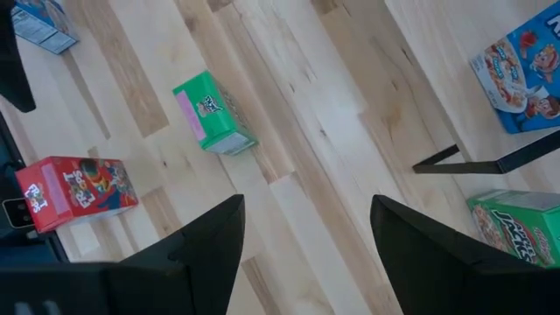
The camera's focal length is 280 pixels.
Nearer to camera: pixel (373, 71), or pixel (426, 277)? Answer: Pixel (426, 277).
From where this photo was taken, how far away is pixel (387, 168)? Answer: 38.9 cm.
i need the depth for pixel (360, 97) Answer: 39.5 cm.
What's the straight distance from pixel (186, 131) over to pixel (387, 168)? Answer: 29.0 cm.
